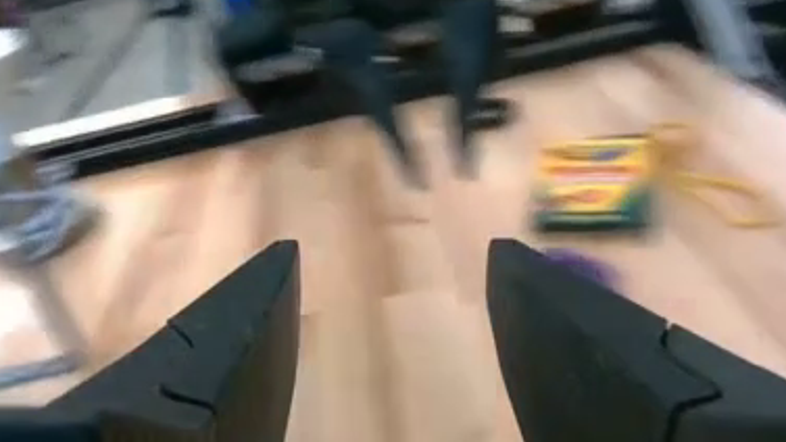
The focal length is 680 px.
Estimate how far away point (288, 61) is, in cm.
32.1
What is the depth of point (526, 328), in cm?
8.9
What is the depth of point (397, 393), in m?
0.340
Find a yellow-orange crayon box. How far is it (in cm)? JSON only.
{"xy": [595, 172], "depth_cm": 45.9}
